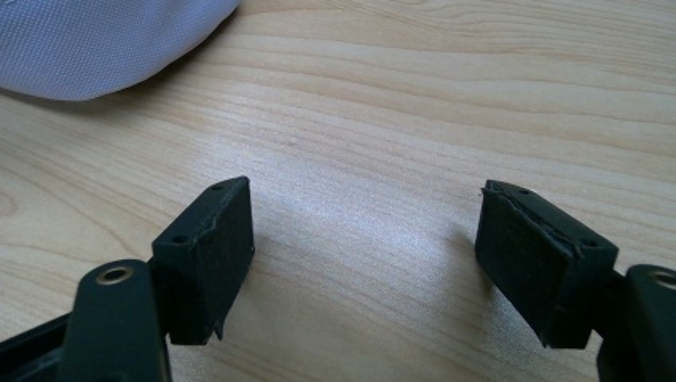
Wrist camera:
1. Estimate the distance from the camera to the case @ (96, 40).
Roughly 104mm
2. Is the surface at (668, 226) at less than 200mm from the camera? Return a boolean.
True
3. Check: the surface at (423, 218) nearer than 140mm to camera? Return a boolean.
True
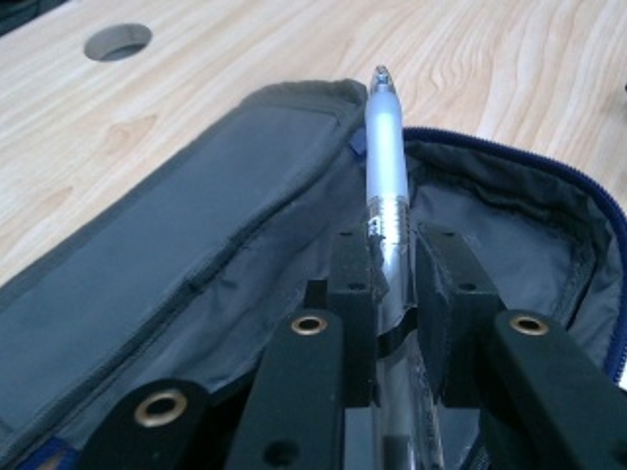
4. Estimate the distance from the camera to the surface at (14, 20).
Roughly 1723mm
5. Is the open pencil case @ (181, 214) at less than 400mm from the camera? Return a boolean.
True
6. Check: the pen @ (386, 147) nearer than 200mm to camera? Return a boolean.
True
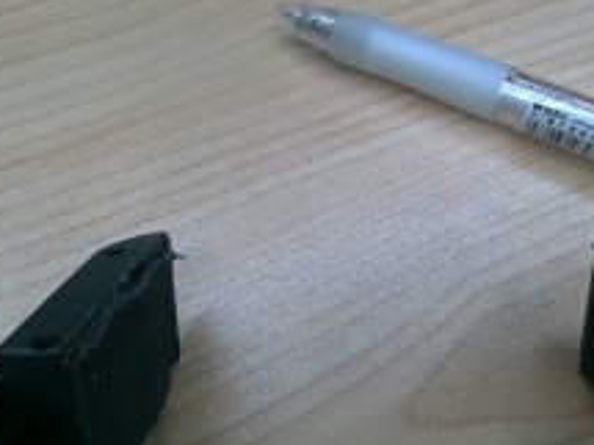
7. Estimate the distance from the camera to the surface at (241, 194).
Roughly 122mm
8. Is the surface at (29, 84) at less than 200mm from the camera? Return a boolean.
True
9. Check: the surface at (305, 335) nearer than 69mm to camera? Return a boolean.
False
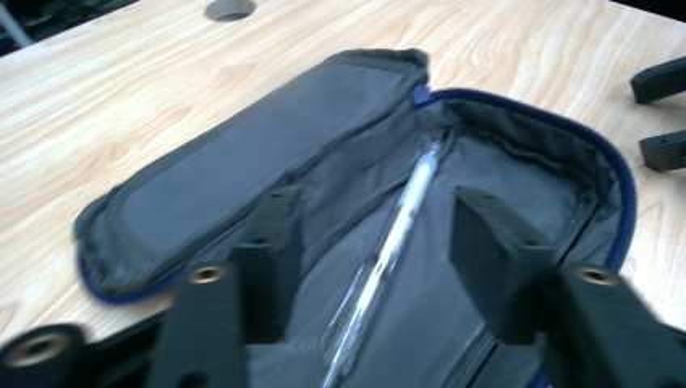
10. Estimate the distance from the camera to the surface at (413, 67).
Roughly 213mm
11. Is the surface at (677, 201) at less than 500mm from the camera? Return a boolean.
True
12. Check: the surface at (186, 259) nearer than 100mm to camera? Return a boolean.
False
